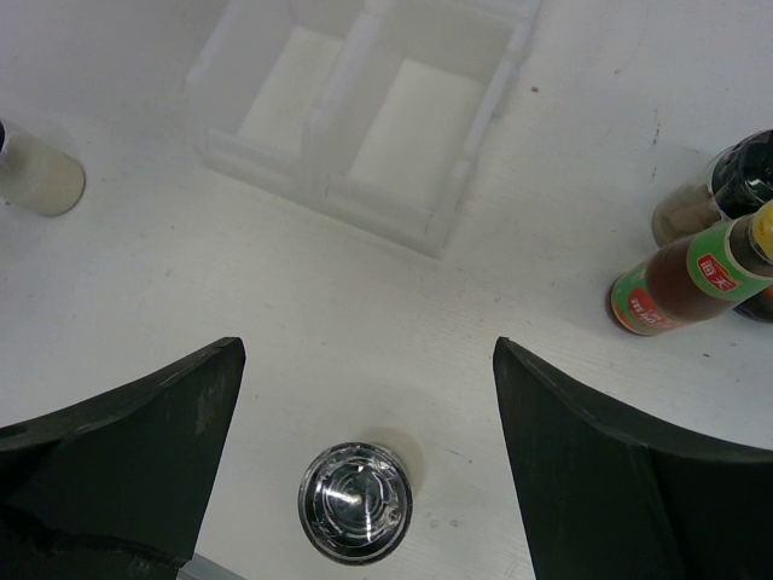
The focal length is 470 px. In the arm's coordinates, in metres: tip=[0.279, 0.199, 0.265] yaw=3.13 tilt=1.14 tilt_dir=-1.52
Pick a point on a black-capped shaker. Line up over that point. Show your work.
Black-capped shaker: at (739, 180)
Going straight down, the gripper lands at: (422, 390)
Offset right in the image ≈ 0.203 m
Offset up in the image ≈ 0.118 m
Image right, in the arm's axes = (cos(yaw), sin(yaw)) = (cos(3.13), sin(3.13)) = (-1.000, 0.012)
Image up, in the arm's axes = (-sin(yaw), cos(yaw)) = (-0.012, -1.000)
Move = offset right × image right + offset up × image up = 0.203 × (-1.000, 0.012) + 0.118 × (-0.012, -1.000) = (-0.204, -0.116) m
Target = tip + move = (0.279, 0.199) + (-0.204, -0.116) = (0.075, 0.083) m
Length of the move = √((-0.204)² + (-0.116)²) = 0.235 m
Lined up before the move (within 0.02 m)? 0.235 ≥ 0.02, so no
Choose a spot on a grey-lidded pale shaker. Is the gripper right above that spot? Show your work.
Grey-lidded pale shaker: at (353, 500)
Going straight down, the gripper lands at: (422, 390)
Offset right in the image ≈ -0.027 m
Offset up in the image ≈ -0.063 m
Image right, in the arm's axes = (cos(yaw), sin(yaw)) = (cos(3.13), sin(3.13)) = (-1.000, 0.012)
Image up, in the arm's axes = (-sin(yaw), cos(yaw)) = (-0.012, -1.000)
Move = offset right × image right + offset up × image up = -0.027 × (-1.000, 0.012) + (-0.063) × (-0.012, -1.000) = (0.028, 0.063) m
Target = tip + move = (0.279, 0.199) + (0.028, 0.063) = (0.307, 0.262) m
Length of the move = √(0.028² + 0.063²) = 0.069 m
Lined up (within 0.02 m)? 0.069 ≥ 0.02, so no
